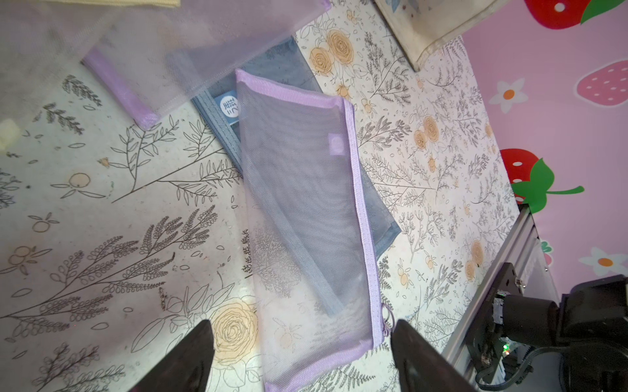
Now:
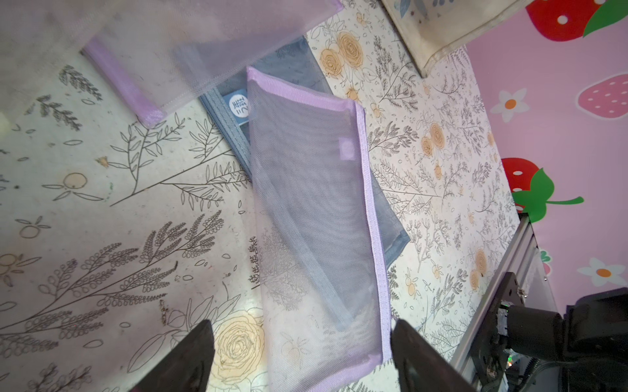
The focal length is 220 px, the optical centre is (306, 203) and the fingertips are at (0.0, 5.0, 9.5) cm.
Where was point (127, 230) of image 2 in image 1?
[128, 224]
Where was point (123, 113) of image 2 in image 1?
[121, 117]
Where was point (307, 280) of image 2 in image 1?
[299, 270]
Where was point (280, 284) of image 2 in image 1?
[272, 273]
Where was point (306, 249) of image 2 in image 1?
[297, 241]
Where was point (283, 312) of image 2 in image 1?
[275, 299]
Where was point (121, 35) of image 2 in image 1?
[118, 44]
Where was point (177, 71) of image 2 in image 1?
[170, 76]
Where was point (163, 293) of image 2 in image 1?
[162, 281]
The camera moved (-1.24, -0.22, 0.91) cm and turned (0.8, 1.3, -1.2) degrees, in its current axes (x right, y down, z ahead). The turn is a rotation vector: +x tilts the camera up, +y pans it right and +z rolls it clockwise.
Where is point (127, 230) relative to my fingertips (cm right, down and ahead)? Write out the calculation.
Same point in image 1: (128, 224)
Lens distortion: small
Without the rotation = (128, 224) rotated by (-0.8, -1.3, 1.2) degrees = (119, 224)
Shift in x = 119 - 127 = -8 px, too small to triangulate
Depth by eye ≈ 12.0 cm
Right of the camera = (x - centre x) · depth / focal length = (127 - 306) · 12.0 / 220 = -9.8 cm
Down from the camera = (y - centre y) · depth / focal length = (230 - 203) · 12.0 / 220 = 1.5 cm
Offset = (right, down, depth) - fingertips = (-9.8, 1.5, 12.0) - (0.0, 5.0, 9.5) = (-9.8, -3.5, 2.5) cm
Between the fingers? no
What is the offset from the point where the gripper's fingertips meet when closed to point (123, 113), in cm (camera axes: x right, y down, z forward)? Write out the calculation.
Same point in image 1: (121, 117)
Lens distortion: small
Without the rotation = (121, 117) rotated by (-0.8, -1.3, 1.2) degrees = (115, 115)
Shift in x = 115 - 123 = -8 px, too small to triangulate
Depth by eye ≈ 12.6 cm
Right of the camera ≈ -10.5 cm
Down from the camera ≈ -4.9 cm
Offset = (right, down, depth) - fingertips = (-10.5, -4.9, 12.6) - (0.0, 5.0, 9.5) = (-10.5, -9.9, 3.1) cm
Between the fingers? no
